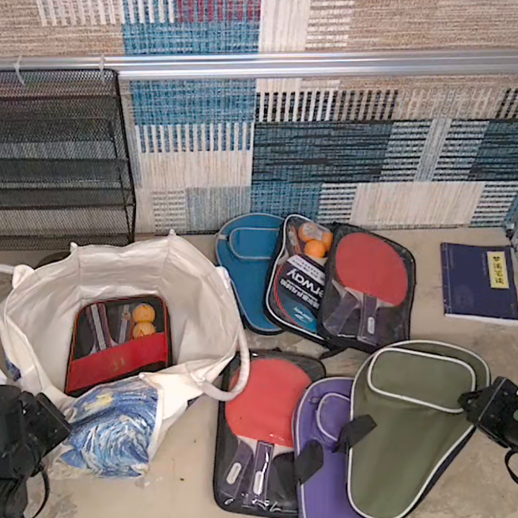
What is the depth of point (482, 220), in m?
1.259
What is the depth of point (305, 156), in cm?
113.2
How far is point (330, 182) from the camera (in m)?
1.181
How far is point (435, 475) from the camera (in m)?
0.779
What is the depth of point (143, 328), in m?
1.032
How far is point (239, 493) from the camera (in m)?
0.884
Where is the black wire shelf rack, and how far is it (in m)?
(25, 156), 1.111 m
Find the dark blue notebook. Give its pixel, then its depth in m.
(480, 281), 1.138 m
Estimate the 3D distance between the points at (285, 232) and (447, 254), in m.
0.333
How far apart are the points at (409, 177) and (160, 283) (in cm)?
53.8
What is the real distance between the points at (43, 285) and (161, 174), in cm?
39.3
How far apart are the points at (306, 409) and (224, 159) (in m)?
0.496
